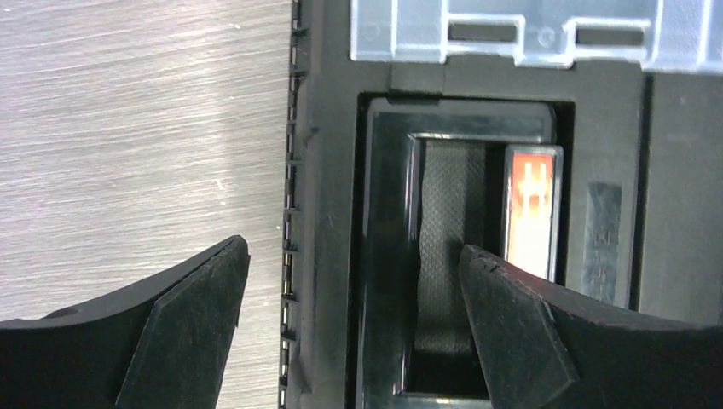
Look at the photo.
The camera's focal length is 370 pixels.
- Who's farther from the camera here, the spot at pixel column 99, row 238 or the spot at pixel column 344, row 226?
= spot at pixel column 99, row 238
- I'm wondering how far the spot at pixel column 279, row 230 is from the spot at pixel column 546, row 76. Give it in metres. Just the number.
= 0.258
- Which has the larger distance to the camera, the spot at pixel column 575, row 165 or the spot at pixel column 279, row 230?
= spot at pixel column 279, row 230
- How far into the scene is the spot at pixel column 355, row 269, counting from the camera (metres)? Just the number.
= 0.144
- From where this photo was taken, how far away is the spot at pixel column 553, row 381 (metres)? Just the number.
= 0.078
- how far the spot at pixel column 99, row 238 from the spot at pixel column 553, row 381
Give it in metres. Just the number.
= 0.391
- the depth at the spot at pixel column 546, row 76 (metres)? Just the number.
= 0.137
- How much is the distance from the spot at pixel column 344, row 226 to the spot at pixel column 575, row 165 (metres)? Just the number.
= 0.091
